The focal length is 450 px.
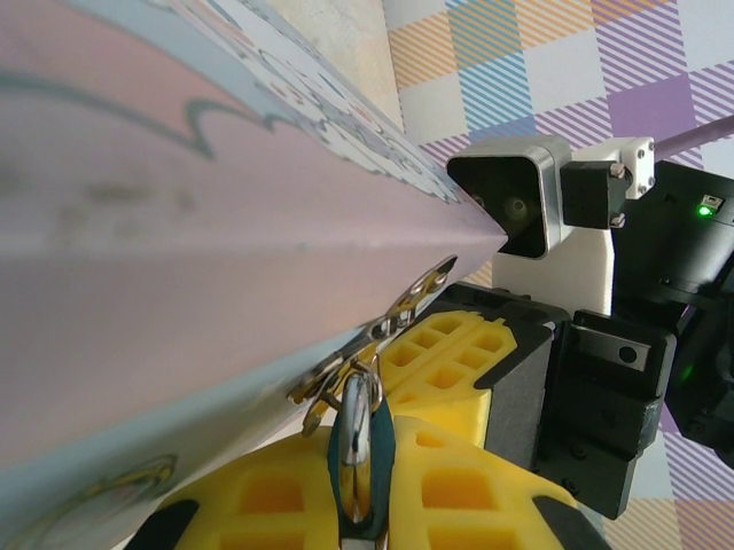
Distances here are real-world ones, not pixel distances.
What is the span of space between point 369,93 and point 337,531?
47.8 cm

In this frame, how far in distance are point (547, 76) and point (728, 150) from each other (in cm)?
22.9

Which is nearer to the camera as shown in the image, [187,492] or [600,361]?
[187,492]

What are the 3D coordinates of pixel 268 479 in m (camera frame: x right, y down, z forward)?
(-0.014, 0.032, 0.071)

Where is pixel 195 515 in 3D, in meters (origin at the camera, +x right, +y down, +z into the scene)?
(-0.023, 0.033, 0.062)

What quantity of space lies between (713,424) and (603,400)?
9.2cm

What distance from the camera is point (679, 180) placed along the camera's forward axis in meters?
0.199

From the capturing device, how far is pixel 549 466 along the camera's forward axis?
0.174 metres

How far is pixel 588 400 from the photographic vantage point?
0.542 ft

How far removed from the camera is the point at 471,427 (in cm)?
13.3

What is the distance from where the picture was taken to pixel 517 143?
166 millimetres

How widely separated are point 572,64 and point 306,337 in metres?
0.645

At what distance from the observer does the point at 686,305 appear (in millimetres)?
208

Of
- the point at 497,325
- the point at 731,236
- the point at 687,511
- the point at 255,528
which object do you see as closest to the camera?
the point at 255,528

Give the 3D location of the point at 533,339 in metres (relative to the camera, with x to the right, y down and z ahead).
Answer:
(0.059, 0.022, 0.153)

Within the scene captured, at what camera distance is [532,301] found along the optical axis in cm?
18.4

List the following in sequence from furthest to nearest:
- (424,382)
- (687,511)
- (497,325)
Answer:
1. (687,511)
2. (497,325)
3. (424,382)

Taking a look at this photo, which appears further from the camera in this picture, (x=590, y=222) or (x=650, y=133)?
(x=650, y=133)

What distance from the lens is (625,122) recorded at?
0.562m

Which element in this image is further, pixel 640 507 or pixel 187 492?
pixel 640 507

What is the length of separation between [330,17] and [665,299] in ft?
1.179

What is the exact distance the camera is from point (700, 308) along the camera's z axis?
0.208 metres

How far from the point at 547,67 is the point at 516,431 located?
22.89 inches
